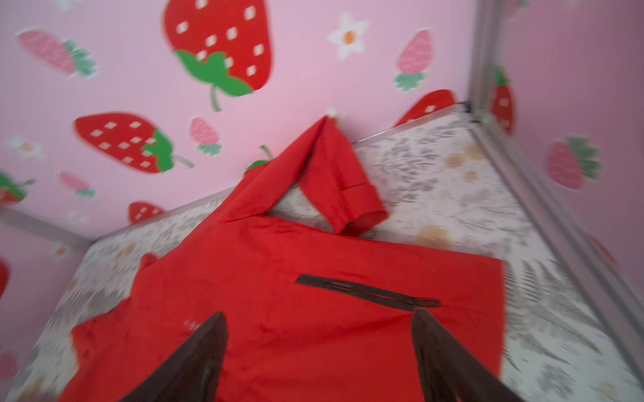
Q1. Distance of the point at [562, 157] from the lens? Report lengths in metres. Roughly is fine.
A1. 0.30 m.

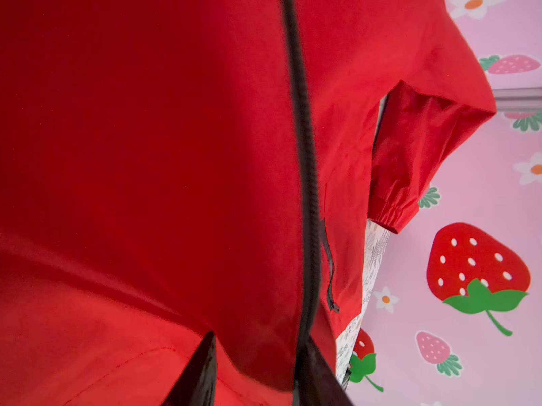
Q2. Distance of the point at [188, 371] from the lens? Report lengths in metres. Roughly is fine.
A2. 0.07 m.

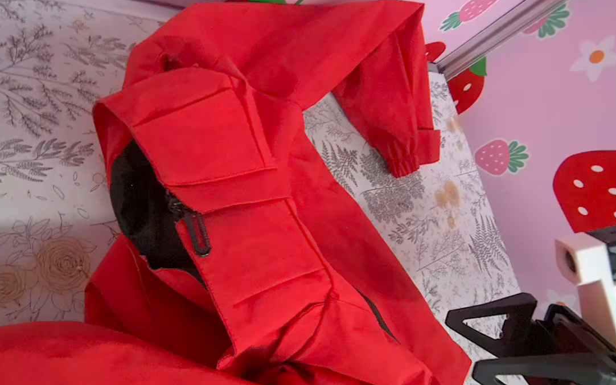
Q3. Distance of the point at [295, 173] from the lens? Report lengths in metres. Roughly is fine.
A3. 0.43 m.

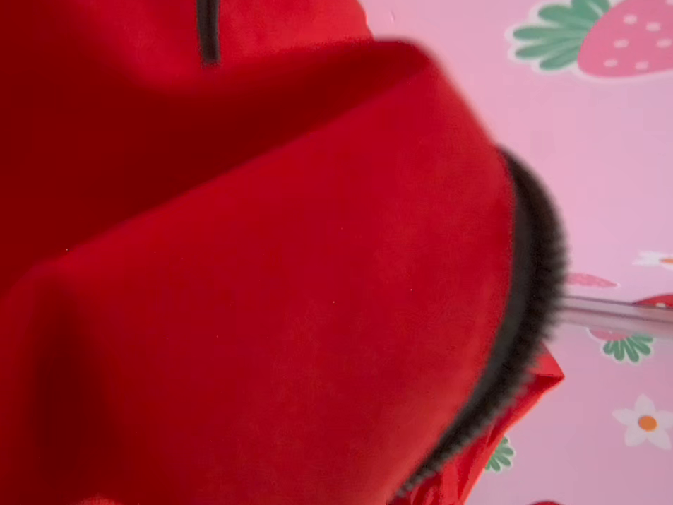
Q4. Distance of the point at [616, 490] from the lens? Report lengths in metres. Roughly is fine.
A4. 0.68 m.

